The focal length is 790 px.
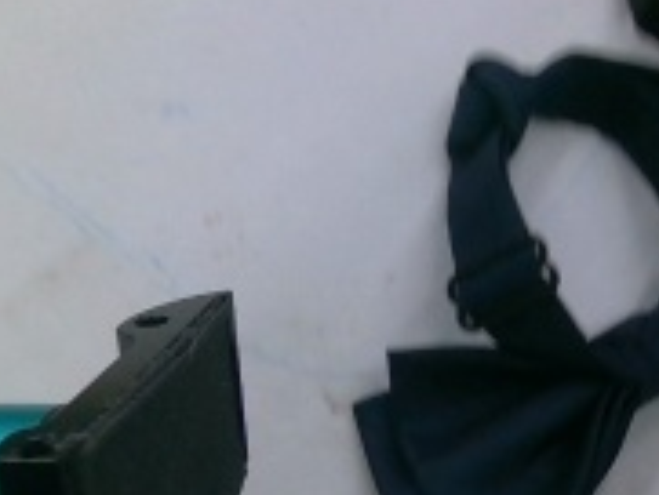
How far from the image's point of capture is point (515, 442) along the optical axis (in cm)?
14.6

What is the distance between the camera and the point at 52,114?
0.711ft

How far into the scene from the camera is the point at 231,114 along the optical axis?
21.1cm

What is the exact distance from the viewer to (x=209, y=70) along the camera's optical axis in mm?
218

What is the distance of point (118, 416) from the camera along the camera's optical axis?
0.246 ft

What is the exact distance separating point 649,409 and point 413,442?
0.172 feet

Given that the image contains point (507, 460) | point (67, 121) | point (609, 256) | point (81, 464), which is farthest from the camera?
point (67, 121)

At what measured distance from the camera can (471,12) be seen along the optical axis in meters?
0.219

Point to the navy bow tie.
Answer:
(606, 409)

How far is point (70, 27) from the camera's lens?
23.0 centimetres

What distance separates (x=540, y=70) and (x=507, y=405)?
8.4 cm

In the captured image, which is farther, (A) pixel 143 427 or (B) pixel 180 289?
(B) pixel 180 289

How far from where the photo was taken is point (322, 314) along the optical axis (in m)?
0.181

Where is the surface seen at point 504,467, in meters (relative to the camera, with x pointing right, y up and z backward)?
(0.033, -0.042, -0.145)

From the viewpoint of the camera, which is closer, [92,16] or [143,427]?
[143,427]

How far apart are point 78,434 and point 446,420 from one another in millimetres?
96

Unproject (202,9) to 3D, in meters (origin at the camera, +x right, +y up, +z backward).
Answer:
(-0.033, 0.065, -0.229)

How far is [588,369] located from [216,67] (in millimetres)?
127
